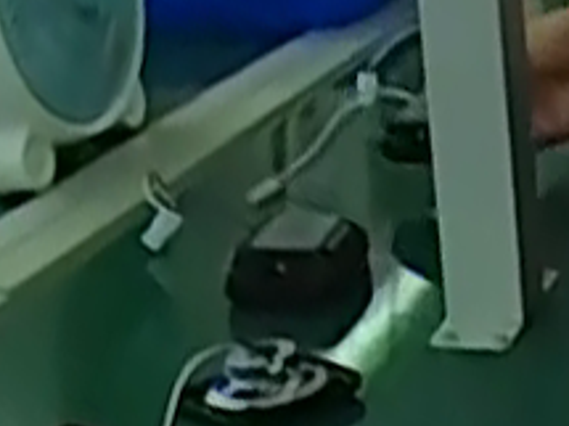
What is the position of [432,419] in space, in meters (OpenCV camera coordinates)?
(0.069, 0.096, 0.816)

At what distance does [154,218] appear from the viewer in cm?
106.1

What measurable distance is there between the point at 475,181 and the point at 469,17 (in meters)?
0.10

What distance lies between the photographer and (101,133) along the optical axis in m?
1.25

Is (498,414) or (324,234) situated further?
(324,234)

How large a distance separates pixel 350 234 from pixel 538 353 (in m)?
0.17

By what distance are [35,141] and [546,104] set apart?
0.35m

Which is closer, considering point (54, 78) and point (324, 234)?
point (324, 234)

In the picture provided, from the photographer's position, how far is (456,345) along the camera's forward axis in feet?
2.80

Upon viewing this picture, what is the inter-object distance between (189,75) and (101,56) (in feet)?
0.82

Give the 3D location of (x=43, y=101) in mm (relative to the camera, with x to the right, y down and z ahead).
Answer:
(-161, -75, 1202)

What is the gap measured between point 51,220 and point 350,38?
1.045 ft

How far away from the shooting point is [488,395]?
32.56 inches

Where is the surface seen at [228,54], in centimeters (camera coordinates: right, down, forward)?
(-4.5, -13.0, 145.2)

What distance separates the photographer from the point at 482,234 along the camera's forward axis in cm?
91.6

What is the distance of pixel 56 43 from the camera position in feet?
3.97

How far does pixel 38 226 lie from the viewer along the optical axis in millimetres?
1170

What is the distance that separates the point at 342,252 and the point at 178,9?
20.14 inches

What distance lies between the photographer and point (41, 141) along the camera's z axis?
1.21 meters

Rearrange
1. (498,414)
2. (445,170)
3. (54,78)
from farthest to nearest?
(54,78) → (445,170) → (498,414)

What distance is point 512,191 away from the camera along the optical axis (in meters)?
0.89

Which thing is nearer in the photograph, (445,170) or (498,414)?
(498,414)

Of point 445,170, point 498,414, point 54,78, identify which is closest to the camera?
point 498,414
